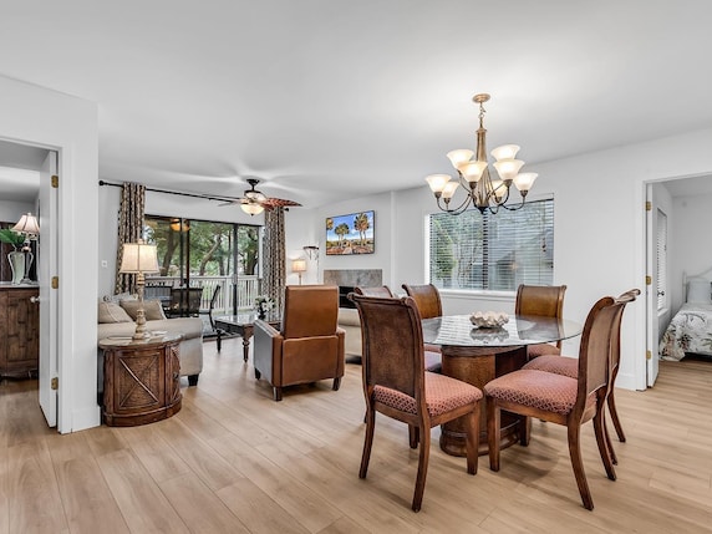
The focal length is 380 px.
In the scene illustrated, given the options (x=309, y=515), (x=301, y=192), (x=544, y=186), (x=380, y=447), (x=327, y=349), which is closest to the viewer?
(x=309, y=515)

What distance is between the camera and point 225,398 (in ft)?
11.2

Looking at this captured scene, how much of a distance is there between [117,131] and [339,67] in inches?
93.3

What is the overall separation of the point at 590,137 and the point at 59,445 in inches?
195

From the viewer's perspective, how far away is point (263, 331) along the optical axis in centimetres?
367

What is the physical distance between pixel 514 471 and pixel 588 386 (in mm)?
702

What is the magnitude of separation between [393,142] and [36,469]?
3678mm

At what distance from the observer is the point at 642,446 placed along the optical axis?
8.16 ft

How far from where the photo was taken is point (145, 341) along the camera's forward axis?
2.95 metres

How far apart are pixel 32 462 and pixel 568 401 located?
3107 mm

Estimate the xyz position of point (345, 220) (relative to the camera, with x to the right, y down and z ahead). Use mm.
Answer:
(-199, -865, 7087)

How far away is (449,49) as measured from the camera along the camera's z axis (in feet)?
7.04

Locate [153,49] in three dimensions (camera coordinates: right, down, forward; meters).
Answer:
(-1.16, -1.25, 2.18)

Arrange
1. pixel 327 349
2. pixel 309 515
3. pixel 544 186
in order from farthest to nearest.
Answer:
1. pixel 544 186
2. pixel 327 349
3. pixel 309 515

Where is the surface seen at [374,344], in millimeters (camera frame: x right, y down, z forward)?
(101, 433, 2122)

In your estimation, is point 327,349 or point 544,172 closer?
point 327,349

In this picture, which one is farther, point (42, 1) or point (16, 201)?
point (16, 201)

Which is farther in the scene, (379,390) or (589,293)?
(589,293)

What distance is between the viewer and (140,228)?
5.63 m

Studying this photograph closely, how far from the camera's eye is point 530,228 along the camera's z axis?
4.72 m

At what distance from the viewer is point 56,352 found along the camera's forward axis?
2.80 m

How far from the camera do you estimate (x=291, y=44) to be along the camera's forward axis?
84.0 inches

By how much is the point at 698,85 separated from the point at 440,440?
117 inches
